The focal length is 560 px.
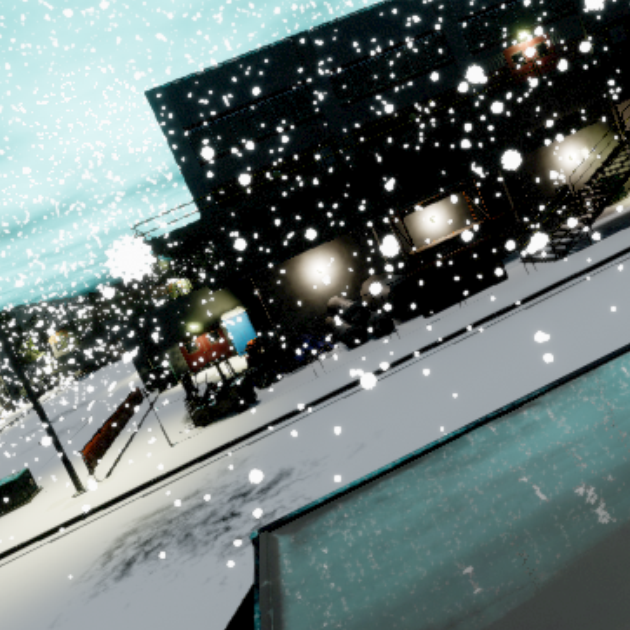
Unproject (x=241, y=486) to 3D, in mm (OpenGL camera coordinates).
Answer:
(-1929, -4479, -14937)

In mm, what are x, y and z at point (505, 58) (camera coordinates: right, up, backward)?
(10694, 14426, -30276)

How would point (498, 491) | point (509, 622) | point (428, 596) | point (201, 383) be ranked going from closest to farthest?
point (509, 622) < point (428, 596) < point (498, 491) < point (201, 383)

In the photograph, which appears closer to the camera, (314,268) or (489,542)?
(489,542)

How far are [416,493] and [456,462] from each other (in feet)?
0.97

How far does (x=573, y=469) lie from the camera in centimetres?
248

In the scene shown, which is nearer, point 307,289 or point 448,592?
point 448,592

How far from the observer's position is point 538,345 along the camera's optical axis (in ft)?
49.8

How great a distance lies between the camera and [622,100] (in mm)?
31262

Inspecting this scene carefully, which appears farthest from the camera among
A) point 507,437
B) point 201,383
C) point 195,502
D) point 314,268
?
point 201,383

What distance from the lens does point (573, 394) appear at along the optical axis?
3140 millimetres

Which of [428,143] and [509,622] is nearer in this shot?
[509,622]

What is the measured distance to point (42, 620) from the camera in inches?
495

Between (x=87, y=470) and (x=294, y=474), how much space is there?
12.8 meters

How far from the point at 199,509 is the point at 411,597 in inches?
534

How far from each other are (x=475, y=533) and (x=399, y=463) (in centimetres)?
90

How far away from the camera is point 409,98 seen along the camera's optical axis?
29.8 m

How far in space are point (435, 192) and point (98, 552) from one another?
73.5 feet

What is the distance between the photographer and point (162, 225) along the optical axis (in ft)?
34.7

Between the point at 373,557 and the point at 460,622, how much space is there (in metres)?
0.63

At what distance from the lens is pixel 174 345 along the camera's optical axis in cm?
3693

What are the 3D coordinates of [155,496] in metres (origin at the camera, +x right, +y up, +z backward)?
(-4.77, -5.44, -17.19)

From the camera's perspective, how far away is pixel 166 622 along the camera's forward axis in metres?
10.3
